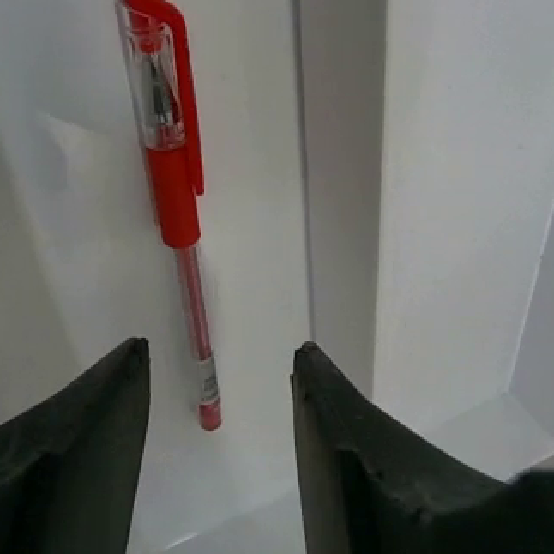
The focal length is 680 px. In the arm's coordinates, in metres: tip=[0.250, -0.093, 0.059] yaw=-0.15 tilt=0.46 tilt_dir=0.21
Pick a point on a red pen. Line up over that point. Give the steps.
Red pen: at (156, 50)
Where the gripper would land: (152, 229)
Offset right in the picture ≈ 0.007 m
Offset up in the picture ≈ 0.049 m
Picture right, in the arm's axes = (cos(yaw), sin(yaw)) = (cos(-0.15), sin(-0.15)) = (0.989, -0.149)
Picture up, in the arm's axes = (-sin(yaw), cos(yaw)) = (0.149, 0.989)
Move = offset right · picture right + offset up · picture up = 0.007 · (0.989, -0.149) + 0.049 · (0.149, 0.989) = (0.014, 0.047) m
Target = tip + move = (0.250, -0.093) + (0.014, 0.047) = (0.264, -0.046) m
Distance to move = √(0.014² + 0.047²) = 0.049 m
Already lined up (within 0.02 m)? 0.049 ≥ 0.02, so no
